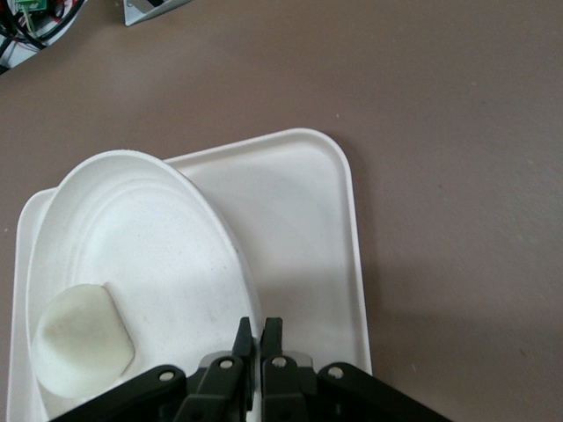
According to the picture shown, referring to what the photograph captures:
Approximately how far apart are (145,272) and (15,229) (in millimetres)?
228

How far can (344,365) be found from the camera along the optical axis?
0.112 metres

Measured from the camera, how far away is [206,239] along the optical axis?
7.51 inches

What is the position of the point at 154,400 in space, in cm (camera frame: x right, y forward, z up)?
(-3.8, 10.0, -5.6)

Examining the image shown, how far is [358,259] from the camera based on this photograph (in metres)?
0.203

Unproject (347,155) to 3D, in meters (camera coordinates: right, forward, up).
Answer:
(0.040, 0.216, 0.036)

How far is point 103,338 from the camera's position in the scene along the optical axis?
20.5 centimetres

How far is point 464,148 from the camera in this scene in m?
0.189

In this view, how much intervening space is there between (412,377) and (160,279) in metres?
0.155

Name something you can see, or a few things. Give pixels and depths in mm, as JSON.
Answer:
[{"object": "plate", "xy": [142, 236], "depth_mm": 211}, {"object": "bun", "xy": [81, 338], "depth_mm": 197}, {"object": "tray", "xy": [304, 221], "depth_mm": 215}]

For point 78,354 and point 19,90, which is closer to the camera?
point 78,354

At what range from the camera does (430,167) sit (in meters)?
0.194

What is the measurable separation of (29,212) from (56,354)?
0.196 meters

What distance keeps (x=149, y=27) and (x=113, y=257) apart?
0.218 metres

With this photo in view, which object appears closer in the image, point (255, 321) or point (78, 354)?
point (255, 321)

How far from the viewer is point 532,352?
0.164m

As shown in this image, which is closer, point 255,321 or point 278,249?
point 255,321

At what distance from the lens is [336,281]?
7.99 inches
